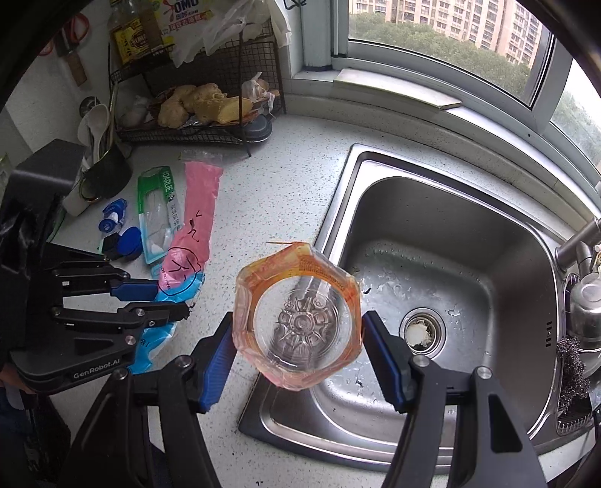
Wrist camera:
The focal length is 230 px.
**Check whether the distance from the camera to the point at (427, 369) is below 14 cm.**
Yes

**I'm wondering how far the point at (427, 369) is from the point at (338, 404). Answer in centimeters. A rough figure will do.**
30 cm

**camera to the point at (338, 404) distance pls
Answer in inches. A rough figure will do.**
11 in

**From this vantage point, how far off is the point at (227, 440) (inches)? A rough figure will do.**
6 in

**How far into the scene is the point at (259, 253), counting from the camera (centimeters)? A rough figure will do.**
25 cm

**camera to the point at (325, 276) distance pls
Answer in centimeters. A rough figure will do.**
10 cm

